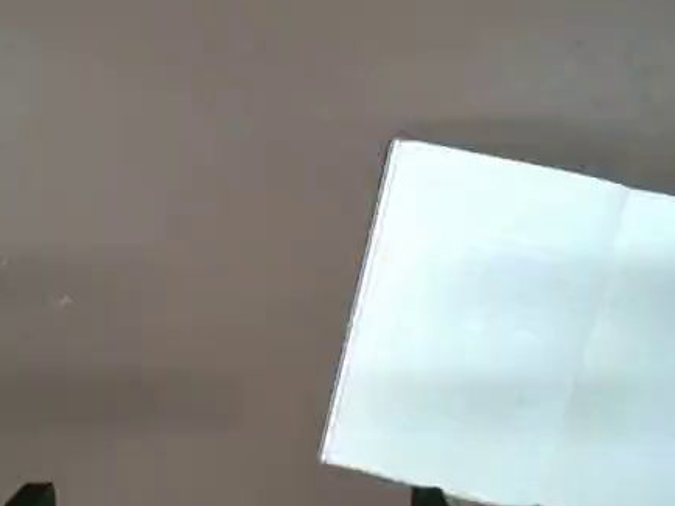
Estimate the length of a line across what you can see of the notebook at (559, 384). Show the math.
True size ≈ 21.1 cm
Edges: (534, 505), (603, 180)
Size in pixels = √((603 - 534)² + (505 - 180)²) = 332 px
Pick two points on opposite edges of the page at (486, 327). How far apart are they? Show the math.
True size ≈ 14.4 cm
Edges: (357, 297), (581, 350)
Size in pixels = √((581 - 357)² + (350 - 297)²) = 230 px
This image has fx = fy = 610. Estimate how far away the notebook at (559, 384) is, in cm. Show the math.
Depth = focal length · true size / size in pixels = 610 · 21.1 / 332 = 38.8 cm
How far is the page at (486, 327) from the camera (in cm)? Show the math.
Depth = focal length · true size / size in pixels = 610 · 14.4 / 230 = 38.2 cm
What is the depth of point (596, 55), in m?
0.349
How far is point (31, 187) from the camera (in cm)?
37.4
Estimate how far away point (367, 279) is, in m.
0.375
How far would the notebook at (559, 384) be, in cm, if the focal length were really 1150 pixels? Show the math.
Depth = focal length · true size / size in pixels = 1150 · 21.1 / 332 = 73.1 cm
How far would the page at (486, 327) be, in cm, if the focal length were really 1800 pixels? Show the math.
Depth = focal length · true size / size in pixels = 1800 · 14.4 / 230 = 112.7 cm
